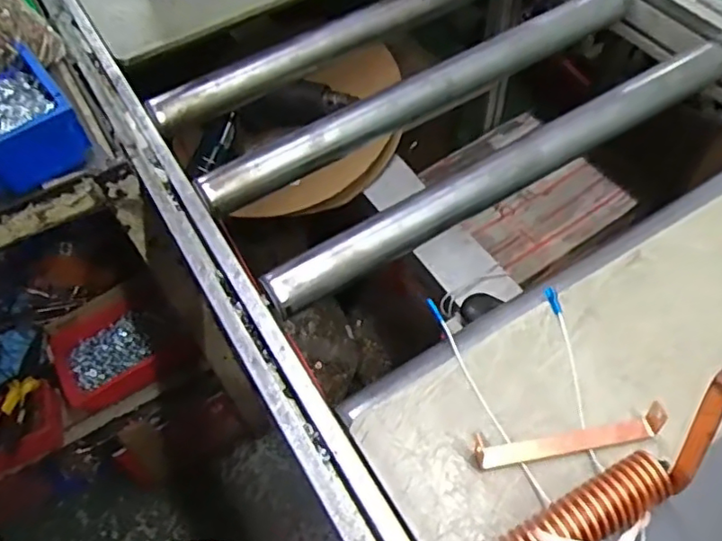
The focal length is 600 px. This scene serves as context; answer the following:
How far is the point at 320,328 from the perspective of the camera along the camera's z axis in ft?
3.95

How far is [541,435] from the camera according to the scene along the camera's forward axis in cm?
45.3

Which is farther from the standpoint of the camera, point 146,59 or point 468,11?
point 468,11

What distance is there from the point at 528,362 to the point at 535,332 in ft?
0.09

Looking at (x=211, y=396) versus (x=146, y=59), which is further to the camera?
(x=211, y=396)

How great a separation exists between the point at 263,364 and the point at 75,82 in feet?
1.44

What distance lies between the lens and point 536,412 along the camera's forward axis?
0.46 m

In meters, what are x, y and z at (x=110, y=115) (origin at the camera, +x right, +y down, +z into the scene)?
(-0.286, -0.177, 0.680)

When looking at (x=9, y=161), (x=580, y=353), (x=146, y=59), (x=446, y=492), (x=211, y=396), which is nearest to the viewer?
(x=446, y=492)

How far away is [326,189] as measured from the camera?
2.909 ft

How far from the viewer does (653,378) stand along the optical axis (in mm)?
477

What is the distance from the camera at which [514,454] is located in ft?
1.44

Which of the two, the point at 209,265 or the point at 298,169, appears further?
the point at 298,169

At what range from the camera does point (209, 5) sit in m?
0.81

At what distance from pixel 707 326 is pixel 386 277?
2.387ft

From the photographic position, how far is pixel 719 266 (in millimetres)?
527

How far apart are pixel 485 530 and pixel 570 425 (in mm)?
103

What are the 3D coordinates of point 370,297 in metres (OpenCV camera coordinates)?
(0.020, 0.053, 1.204)

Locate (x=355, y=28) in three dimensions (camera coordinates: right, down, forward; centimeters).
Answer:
(-0.7, -31.6, 79.2)

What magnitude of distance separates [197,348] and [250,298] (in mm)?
419

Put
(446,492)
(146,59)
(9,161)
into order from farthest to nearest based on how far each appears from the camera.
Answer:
(146,59)
(9,161)
(446,492)

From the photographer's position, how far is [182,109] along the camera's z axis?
0.71 meters

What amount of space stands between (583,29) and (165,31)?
53.9cm
